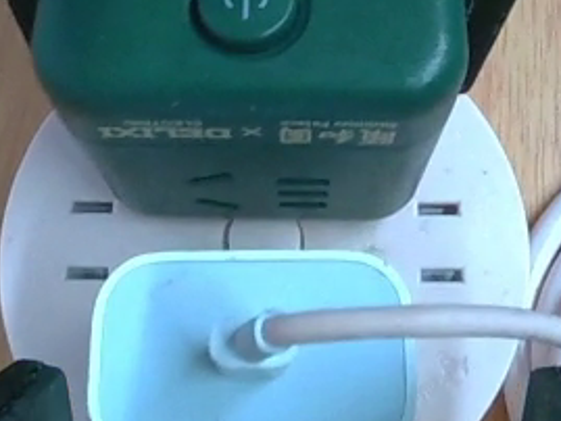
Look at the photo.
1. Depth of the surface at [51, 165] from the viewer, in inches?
approx. 6.9 inches
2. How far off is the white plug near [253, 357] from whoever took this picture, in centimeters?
approx. 10.5 centimeters
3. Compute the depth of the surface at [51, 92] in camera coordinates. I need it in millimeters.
approx. 103 millimeters
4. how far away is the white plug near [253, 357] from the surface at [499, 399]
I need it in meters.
approx. 0.089 meters
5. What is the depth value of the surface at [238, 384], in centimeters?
approx. 11.1 centimeters
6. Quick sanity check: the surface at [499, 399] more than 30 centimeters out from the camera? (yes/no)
no
